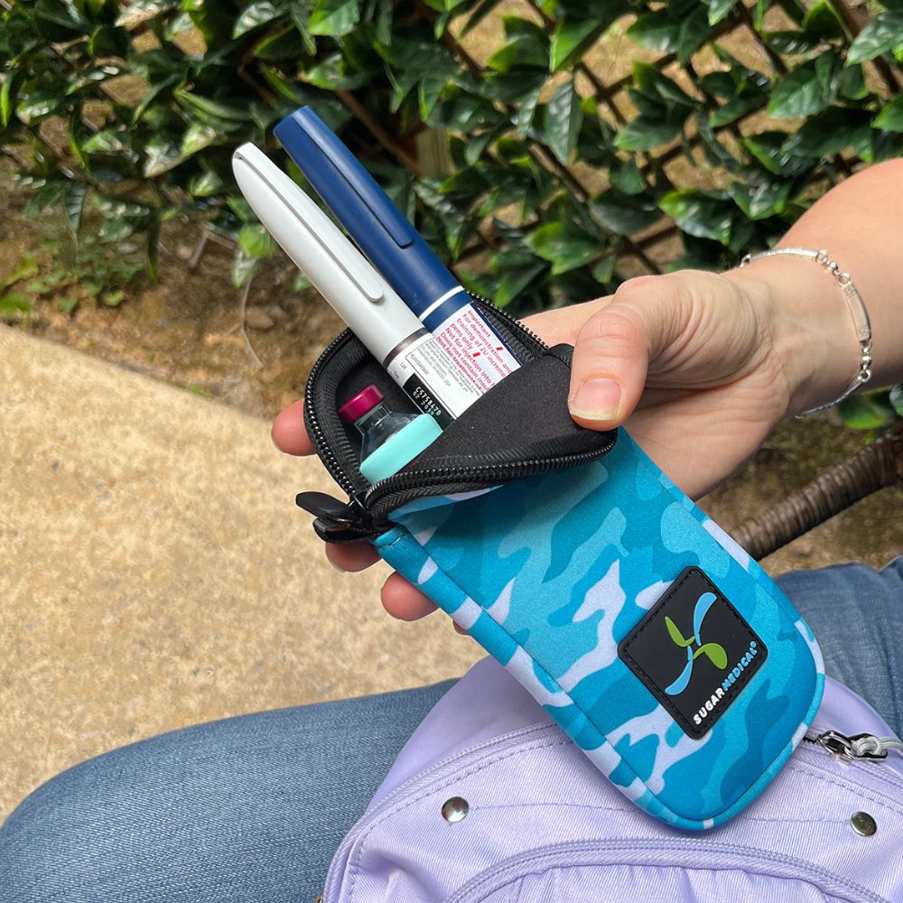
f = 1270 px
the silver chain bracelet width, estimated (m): 0.053
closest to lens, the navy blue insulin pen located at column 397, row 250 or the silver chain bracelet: navy blue insulin pen
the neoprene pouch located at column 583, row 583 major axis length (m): 0.167
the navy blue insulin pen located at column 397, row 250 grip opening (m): 0.016
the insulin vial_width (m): 0.024
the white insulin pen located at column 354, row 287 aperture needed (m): 0.016
